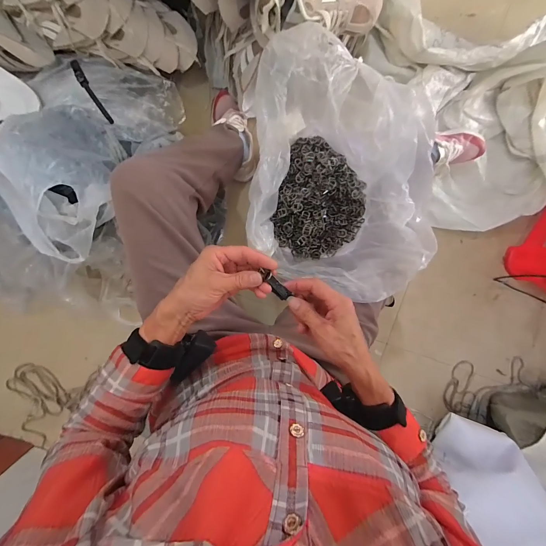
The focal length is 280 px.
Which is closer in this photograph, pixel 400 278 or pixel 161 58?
pixel 400 278

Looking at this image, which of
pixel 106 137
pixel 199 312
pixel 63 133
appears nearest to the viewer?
pixel 199 312

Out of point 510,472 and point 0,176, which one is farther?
point 510,472

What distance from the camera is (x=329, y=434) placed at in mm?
250

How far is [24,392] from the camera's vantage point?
2.668 feet

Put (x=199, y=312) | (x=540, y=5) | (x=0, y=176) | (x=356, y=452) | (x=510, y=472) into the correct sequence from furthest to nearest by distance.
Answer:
(x=540, y=5), (x=510, y=472), (x=0, y=176), (x=199, y=312), (x=356, y=452)

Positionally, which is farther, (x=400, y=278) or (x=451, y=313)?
(x=451, y=313)

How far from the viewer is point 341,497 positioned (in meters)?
0.209

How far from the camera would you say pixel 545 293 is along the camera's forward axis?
91.5 centimetres

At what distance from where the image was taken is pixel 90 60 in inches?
25.06

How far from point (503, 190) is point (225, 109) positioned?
33.56 inches

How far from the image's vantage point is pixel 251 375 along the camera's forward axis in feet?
1.227

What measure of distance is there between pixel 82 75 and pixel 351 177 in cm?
60.8

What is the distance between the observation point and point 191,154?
515 millimetres

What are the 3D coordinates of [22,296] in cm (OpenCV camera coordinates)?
(-67.5, 6.2, 75.9)

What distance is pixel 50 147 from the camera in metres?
0.465

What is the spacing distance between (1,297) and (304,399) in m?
0.887

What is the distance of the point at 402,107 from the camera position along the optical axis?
43.4 centimetres

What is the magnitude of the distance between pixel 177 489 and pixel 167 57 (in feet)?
2.613

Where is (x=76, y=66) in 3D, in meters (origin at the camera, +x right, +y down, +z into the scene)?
(-0.415, -0.438, 0.595)

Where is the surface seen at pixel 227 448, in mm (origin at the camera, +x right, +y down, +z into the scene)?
(-34, 132, 211)

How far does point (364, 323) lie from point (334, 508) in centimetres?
39.1

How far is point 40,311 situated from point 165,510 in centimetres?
85.3
